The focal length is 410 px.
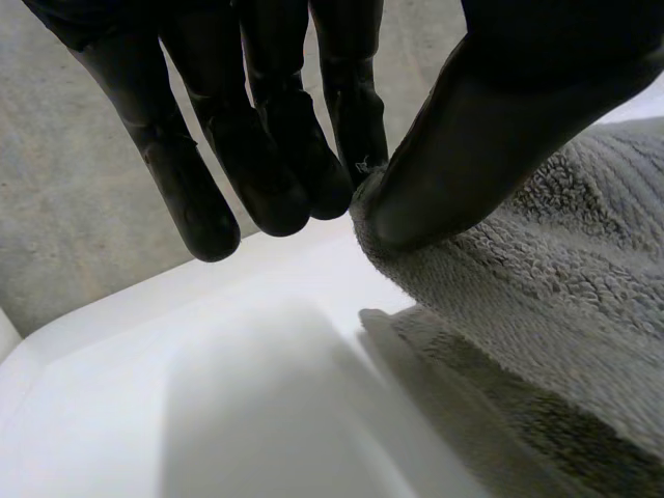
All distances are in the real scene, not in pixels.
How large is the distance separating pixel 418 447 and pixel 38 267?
0.478 meters

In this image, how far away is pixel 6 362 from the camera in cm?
38.5

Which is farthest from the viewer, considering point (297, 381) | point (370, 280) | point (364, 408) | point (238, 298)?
point (238, 298)

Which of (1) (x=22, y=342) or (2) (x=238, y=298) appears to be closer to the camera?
(2) (x=238, y=298)

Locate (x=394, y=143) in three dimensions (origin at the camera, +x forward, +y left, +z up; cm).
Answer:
(56.3, -8.5, 15.0)

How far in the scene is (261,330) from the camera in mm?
266

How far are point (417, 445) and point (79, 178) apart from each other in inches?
18.09

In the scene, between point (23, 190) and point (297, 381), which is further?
point (23, 190)

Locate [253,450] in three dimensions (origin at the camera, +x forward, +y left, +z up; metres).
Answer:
(0.170, 0.033, -0.083)

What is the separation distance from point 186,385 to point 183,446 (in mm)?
52

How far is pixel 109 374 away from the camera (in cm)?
28.1

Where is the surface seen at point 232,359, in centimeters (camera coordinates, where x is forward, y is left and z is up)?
(24.4, 6.0, -6.4)

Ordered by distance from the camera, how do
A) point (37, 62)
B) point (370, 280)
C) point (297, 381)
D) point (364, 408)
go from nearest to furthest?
1. point (364, 408)
2. point (297, 381)
3. point (370, 280)
4. point (37, 62)

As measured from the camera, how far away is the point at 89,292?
0.475 m

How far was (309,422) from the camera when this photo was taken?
0.174 metres

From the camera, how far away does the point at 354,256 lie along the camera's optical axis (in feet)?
1.083

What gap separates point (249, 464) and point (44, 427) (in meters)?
0.165

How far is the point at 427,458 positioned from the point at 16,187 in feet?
1.614

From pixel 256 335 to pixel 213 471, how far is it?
102 mm

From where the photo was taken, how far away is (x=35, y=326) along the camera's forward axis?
0.463 m

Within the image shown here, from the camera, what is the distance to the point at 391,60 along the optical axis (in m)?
0.536

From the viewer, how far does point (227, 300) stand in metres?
0.336
